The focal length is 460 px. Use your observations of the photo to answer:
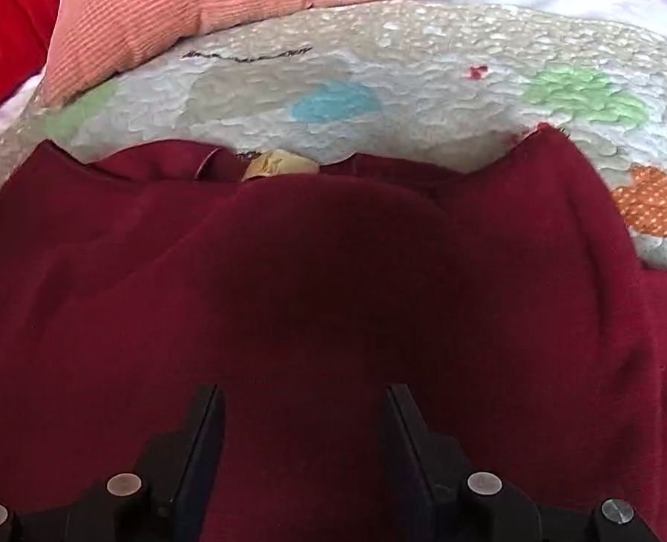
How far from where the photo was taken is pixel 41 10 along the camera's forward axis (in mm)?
441

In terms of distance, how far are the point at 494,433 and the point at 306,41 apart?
346 millimetres

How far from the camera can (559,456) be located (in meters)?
0.126

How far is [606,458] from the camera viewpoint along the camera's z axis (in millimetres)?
121

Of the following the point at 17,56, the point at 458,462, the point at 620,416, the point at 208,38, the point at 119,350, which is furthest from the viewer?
the point at 17,56

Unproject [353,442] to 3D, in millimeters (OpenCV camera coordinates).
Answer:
(7, 55, 141)

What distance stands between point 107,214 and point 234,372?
0.126 m

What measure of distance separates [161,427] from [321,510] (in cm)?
6.7

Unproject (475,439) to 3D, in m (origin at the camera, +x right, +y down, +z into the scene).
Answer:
(0.046, 0.053, 0.135)

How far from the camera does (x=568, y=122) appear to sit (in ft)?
0.841

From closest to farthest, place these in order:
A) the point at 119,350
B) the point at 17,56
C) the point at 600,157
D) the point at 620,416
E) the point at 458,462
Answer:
the point at 458,462
the point at 620,416
the point at 119,350
the point at 600,157
the point at 17,56

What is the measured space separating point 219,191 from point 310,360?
11.0cm

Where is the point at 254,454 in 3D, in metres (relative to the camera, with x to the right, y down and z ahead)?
(-0.025, 0.061, 0.142)

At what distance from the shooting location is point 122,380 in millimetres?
165

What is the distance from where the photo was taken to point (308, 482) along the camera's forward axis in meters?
0.135

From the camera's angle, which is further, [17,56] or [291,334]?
[17,56]

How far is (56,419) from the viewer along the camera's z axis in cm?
15.8

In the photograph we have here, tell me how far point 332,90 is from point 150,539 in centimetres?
30.2

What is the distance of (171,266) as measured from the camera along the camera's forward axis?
187mm

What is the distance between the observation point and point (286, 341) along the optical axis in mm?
165

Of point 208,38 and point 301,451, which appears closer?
point 301,451

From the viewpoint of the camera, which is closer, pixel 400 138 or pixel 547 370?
pixel 547 370

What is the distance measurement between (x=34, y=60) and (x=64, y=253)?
0.464 m
